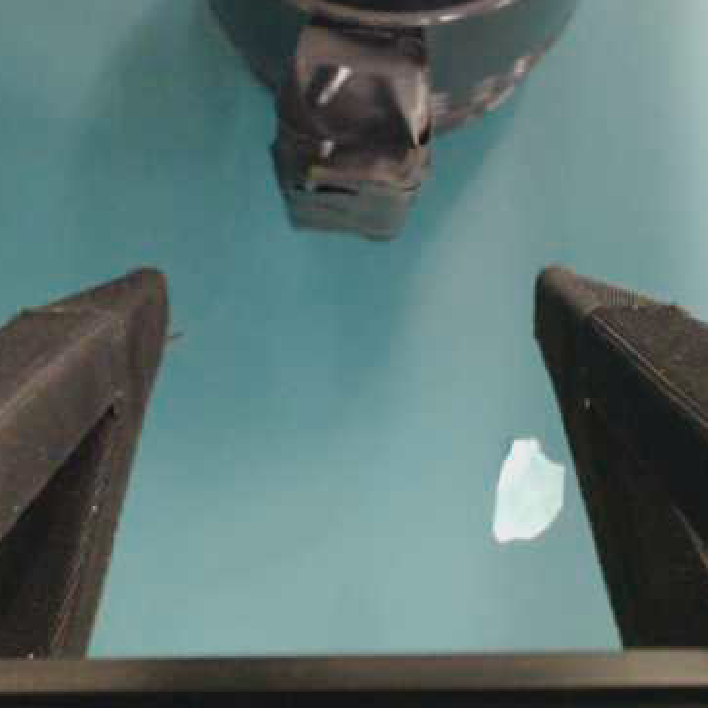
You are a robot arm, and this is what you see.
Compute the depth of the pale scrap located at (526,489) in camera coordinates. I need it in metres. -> roughly 0.215 metres
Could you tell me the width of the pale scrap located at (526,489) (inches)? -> roughly 0.5 inches
